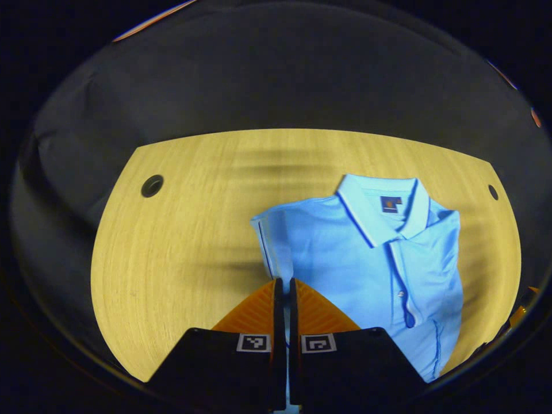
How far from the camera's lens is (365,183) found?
276 millimetres

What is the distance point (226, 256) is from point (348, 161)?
0.275m

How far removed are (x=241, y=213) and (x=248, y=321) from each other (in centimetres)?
20.6

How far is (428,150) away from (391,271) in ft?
1.203

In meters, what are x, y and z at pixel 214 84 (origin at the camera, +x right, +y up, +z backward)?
(-0.104, 0.227, -0.225)

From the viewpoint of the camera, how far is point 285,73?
21.1 centimetres

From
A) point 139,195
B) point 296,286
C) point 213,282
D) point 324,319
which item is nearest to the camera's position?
point 324,319

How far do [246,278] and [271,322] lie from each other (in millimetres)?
153

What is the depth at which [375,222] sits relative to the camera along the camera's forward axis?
0.783 ft

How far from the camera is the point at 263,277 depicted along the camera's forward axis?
0.732ft

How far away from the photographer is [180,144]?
380 mm

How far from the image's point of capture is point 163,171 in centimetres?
33.8

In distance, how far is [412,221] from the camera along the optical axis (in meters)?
0.223

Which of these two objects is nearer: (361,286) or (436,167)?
(361,286)

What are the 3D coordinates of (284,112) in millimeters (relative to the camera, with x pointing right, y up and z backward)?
(13, 197, -299)

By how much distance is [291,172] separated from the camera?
0.308m

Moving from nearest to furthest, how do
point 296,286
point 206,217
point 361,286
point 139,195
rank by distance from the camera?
point 296,286, point 361,286, point 206,217, point 139,195

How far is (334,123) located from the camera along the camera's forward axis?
0.323 metres

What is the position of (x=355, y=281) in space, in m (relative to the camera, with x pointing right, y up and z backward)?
(0.101, -0.109, -0.203)

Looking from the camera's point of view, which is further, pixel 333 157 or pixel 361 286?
pixel 333 157

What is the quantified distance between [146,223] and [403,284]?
428mm

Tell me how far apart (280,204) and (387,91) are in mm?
298
